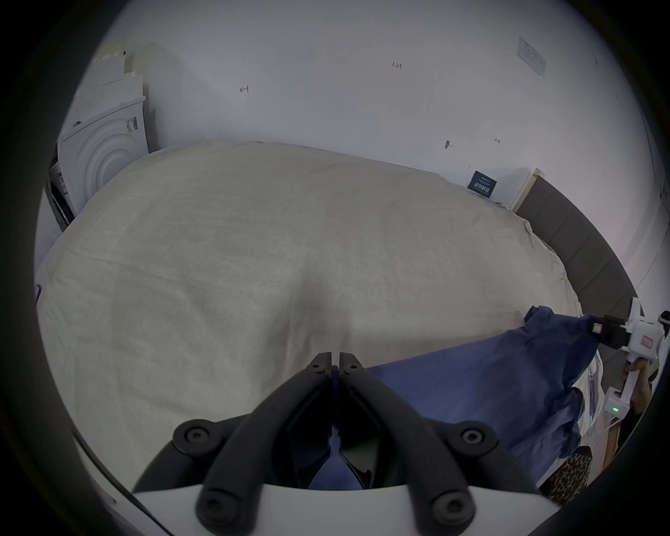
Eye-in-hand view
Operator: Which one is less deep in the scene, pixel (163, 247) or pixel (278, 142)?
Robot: Pixel (163, 247).
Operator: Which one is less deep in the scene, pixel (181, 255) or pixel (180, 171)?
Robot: Pixel (181, 255).
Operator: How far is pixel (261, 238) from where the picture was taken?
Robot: About 0.311 metres.
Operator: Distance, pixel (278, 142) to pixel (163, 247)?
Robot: About 0.782 metres.
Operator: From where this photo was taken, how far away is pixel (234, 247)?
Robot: About 0.289 metres.
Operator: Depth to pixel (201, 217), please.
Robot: About 0.322 metres.
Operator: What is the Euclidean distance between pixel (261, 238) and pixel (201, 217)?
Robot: About 0.149 metres.
